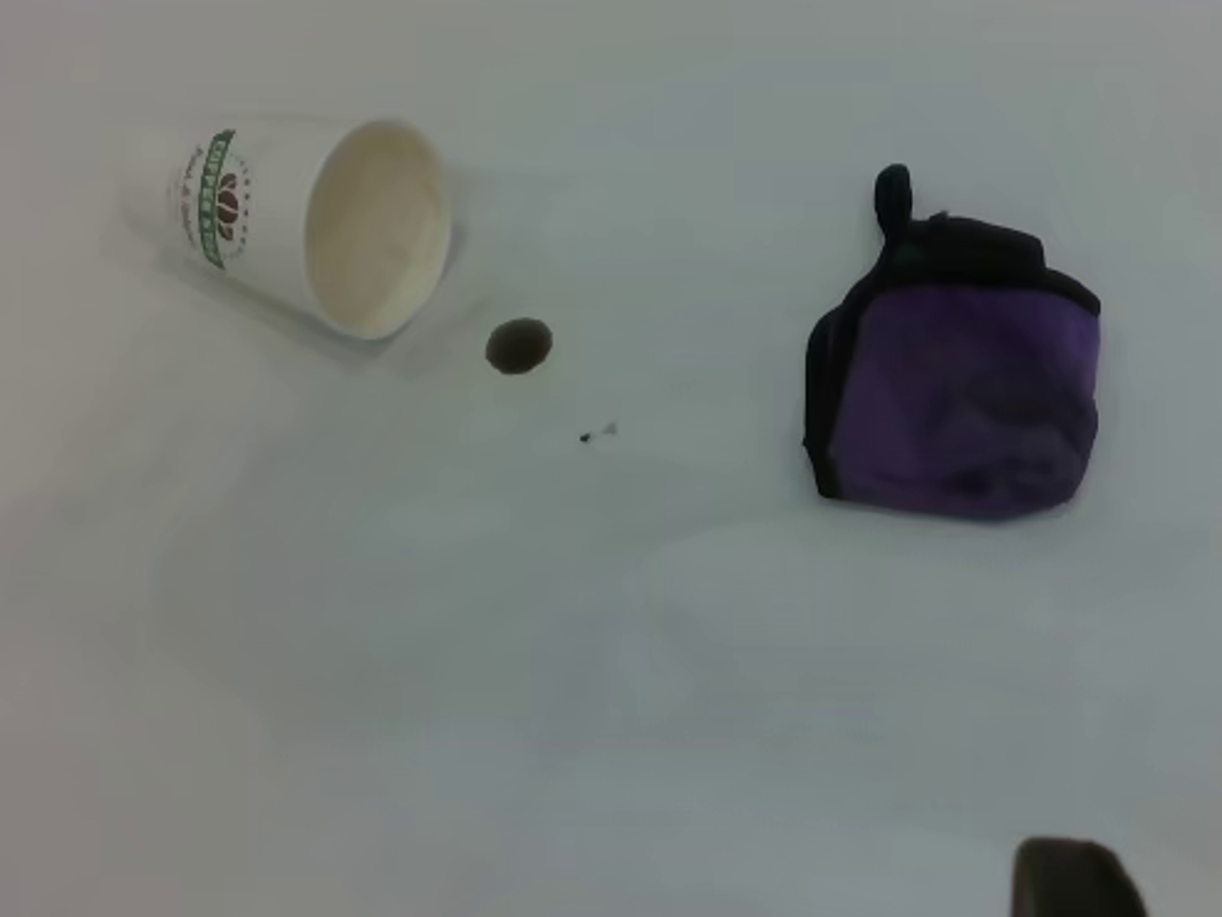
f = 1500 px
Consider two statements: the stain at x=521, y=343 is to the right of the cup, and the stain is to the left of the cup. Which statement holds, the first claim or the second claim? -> The first claim.
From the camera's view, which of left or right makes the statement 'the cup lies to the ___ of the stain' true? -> Left.
